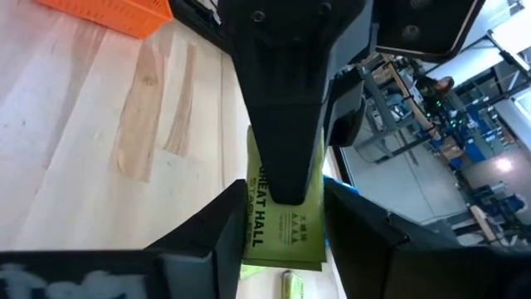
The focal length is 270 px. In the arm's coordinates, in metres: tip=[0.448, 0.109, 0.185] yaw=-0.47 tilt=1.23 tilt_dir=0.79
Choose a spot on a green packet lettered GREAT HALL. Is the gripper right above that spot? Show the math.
Green packet lettered GREAT HALL: pixel (282, 224)
Going straight down, the gripper lands at: (291, 194)
Offset right in the picture ≈ -0.008 m
Offset up in the picture ≈ -0.017 m
Picture right, in the arm's axes = (cos(yaw), sin(yaw)) = (cos(-0.47), sin(-0.47)) = (0.892, -0.453)
Picture up, in the arm's axes = (-sin(yaw), cos(yaw)) = (0.453, 0.892)
Move = offset right × picture right + offset up × picture up = -0.008 × (0.892, -0.453) + (-0.017) × (0.453, 0.892) = (-0.015, -0.012) m
Target = tip + move = (0.448, 0.109) + (-0.015, -0.012) = (0.433, 0.097) m
Distance to move = √((-0.015)² + (-0.012)²) = 0.019 m
Lined up (within 0.02 m)? 0.019 < 0.02, so yes
